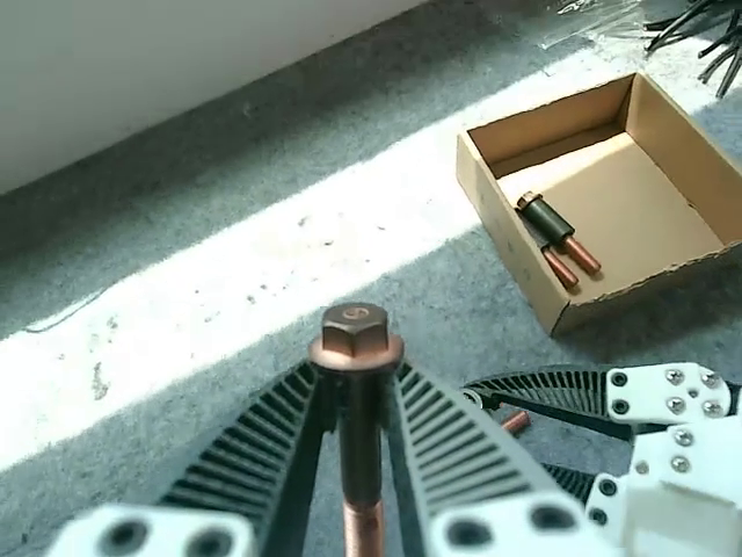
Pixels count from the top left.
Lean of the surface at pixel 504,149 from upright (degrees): 1°
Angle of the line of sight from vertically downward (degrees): 30°
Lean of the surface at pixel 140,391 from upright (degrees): 90°
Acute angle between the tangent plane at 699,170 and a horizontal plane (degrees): 88°
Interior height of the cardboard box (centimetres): 5 centimetres
